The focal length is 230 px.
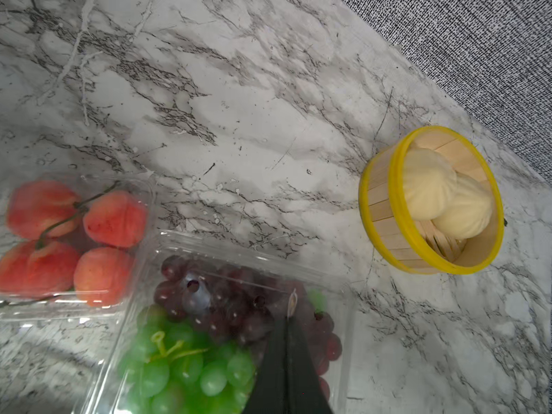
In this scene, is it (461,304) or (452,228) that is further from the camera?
(461,304)

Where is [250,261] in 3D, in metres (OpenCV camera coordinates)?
(-0.026, 0.053, 0.244)

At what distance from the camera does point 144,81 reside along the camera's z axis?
252 mm

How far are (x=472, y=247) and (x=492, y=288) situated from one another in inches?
4.25

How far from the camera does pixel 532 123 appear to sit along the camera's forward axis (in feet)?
1.12

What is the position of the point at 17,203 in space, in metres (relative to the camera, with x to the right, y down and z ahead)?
(-0.181, -0.002, 0.172)

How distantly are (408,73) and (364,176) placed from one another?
224mm

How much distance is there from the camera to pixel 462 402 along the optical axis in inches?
10.92

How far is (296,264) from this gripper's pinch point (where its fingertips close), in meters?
0.16

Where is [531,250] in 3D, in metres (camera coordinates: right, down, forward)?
(0.433, 0.070, 0.371)

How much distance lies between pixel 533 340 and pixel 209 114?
54.5 cm

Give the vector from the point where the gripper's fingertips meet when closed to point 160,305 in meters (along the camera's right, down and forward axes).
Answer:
(-0.087, 0.016, 0.073)

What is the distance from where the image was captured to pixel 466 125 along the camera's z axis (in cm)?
38.8

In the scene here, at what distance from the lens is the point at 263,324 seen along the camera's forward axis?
0.17 metres

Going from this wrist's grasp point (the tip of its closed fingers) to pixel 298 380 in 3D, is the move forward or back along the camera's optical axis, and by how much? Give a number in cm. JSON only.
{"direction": "back", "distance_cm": 3.2}

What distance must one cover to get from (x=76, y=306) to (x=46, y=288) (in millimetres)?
38

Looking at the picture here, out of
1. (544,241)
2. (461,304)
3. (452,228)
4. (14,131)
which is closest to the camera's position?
(14,131)

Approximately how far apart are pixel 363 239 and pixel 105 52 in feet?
1.14

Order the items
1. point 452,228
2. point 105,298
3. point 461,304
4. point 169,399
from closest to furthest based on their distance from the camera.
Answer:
point 169,399 < point 105,298 < point 452,228 < point 461,304

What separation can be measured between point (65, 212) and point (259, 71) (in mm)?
242

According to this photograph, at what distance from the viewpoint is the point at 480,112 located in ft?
1.23

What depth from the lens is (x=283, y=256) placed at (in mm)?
255

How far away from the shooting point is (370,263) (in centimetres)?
28.2

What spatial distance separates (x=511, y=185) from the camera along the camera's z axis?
0.39 meters

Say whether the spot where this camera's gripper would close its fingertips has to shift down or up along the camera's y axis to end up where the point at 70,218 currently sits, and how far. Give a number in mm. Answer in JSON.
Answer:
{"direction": "up", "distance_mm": 40}

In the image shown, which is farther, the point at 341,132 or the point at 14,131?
the point at 341,132

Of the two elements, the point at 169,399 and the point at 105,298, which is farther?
the point at 105,298
